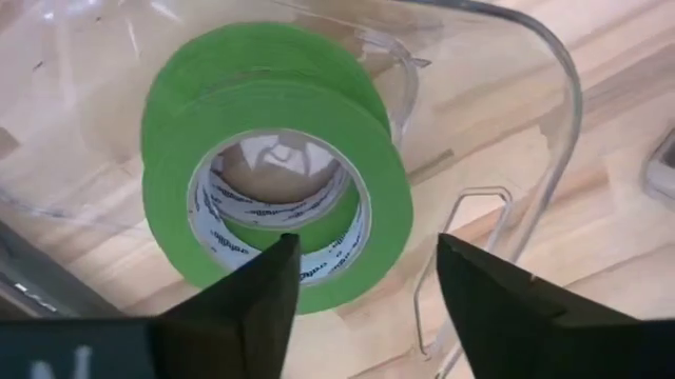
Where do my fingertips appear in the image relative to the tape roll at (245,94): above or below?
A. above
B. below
B
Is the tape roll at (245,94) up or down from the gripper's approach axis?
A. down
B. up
B
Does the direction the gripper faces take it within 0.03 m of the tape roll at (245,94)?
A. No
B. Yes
A
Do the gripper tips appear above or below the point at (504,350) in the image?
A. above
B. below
A
